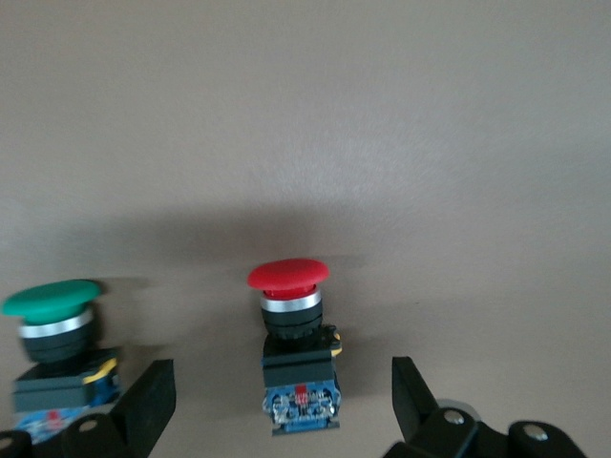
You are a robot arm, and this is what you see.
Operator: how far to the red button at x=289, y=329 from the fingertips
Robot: 1.6 cm.
